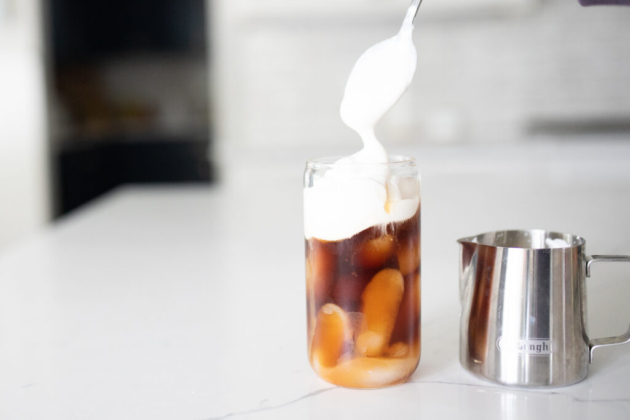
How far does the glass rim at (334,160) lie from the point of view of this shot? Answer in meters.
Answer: 0.622 meters
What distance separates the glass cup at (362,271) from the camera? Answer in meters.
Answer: 0.590 meters
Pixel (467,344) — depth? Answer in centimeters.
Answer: 61.8 centimeters
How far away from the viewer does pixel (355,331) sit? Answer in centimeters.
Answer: 59.4 centimeters
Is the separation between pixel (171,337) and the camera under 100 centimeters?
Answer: yes
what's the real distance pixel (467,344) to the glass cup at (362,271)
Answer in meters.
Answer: 0.085 meters
